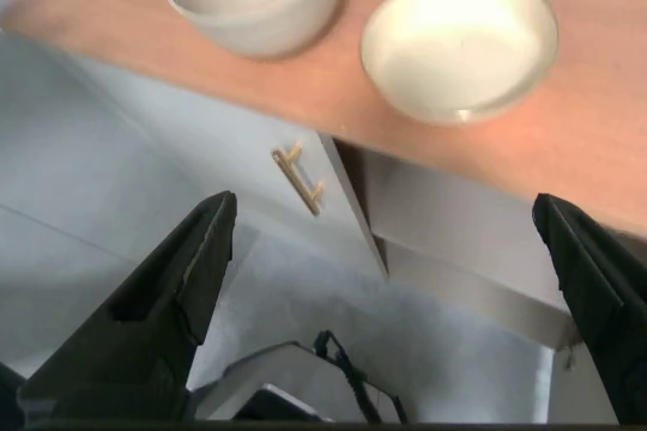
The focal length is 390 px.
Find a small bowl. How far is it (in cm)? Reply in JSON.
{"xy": [459, 54], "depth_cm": 33.0}
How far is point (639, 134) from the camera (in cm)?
27.9
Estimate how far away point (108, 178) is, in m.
0.633
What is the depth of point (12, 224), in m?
0.542
